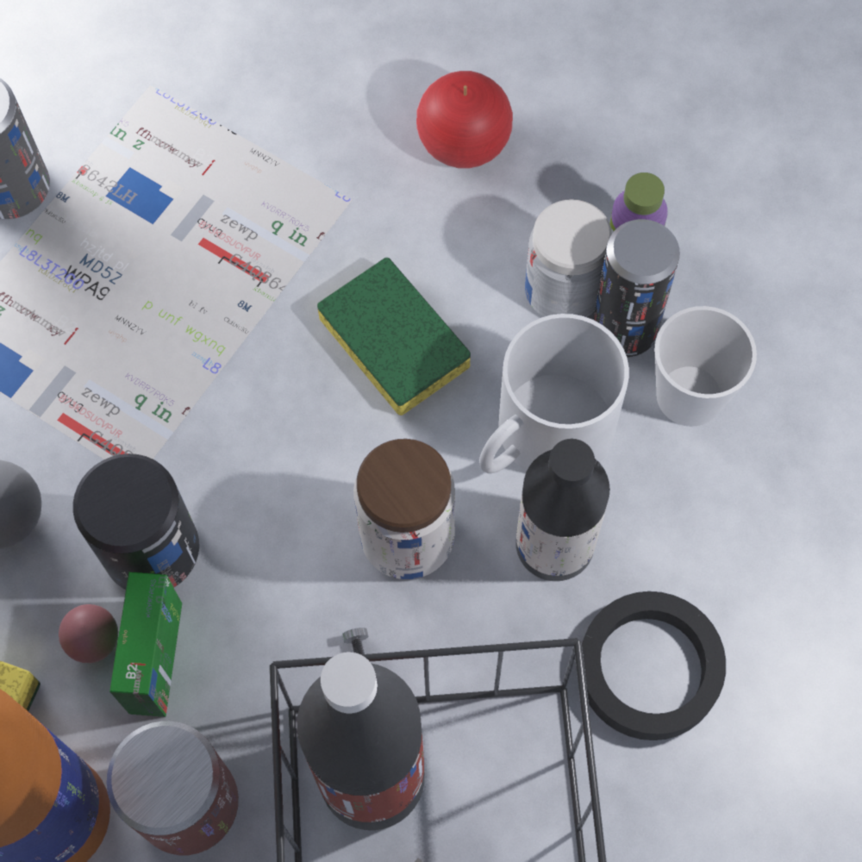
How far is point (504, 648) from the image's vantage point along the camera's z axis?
3.382 feet

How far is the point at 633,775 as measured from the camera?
3.733 feet

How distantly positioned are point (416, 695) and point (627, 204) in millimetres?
403

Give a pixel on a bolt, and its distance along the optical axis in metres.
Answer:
(355, 639), 1.164 metres

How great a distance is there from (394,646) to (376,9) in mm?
573

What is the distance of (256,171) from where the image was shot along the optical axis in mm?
1330

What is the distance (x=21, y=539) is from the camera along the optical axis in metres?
1.180

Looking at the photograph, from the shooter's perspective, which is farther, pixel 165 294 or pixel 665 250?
pixel 165 294

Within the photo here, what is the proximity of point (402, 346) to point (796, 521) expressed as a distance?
0.331 metres

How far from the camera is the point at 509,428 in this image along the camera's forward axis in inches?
44.94

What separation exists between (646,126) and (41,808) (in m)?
0.748

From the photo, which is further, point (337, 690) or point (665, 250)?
point (665, 250)

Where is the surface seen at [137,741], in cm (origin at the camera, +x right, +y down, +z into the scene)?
(-19.3, 20.4, 104.0)

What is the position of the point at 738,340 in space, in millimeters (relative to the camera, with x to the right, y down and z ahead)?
(232, -68, 1194)

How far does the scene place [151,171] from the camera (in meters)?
1.331

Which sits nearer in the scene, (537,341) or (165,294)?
(537,341)

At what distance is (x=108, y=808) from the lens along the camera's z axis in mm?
1124

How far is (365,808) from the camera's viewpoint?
103.4cm
